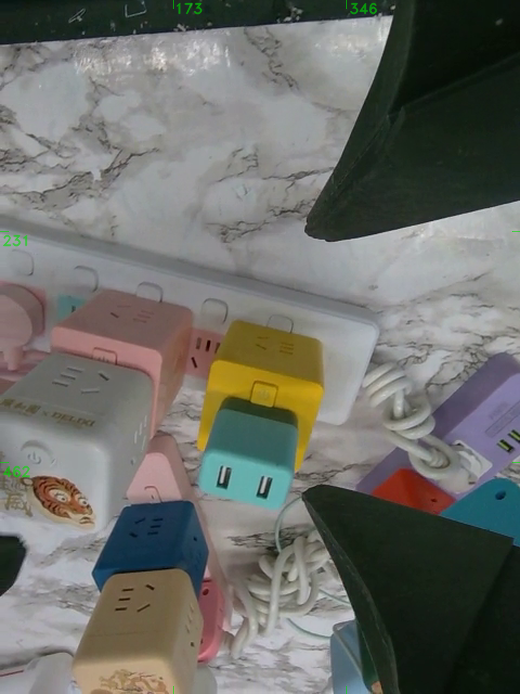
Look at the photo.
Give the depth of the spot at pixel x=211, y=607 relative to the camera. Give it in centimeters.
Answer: roughly 33.5 centimeters
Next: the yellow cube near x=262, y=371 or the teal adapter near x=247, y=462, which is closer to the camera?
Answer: the teal adapter
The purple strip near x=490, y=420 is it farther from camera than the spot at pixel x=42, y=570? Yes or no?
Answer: no
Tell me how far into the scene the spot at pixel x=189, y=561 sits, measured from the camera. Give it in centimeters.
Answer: roughly 29.7 centimeters
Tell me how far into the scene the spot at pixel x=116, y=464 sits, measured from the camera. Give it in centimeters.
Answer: roughly 18.0 centimeters
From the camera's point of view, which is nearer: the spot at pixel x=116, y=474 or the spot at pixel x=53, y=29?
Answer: the spot at pixel x=116, y=474
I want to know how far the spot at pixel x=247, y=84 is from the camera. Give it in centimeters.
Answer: roughly 24.4 centimeters
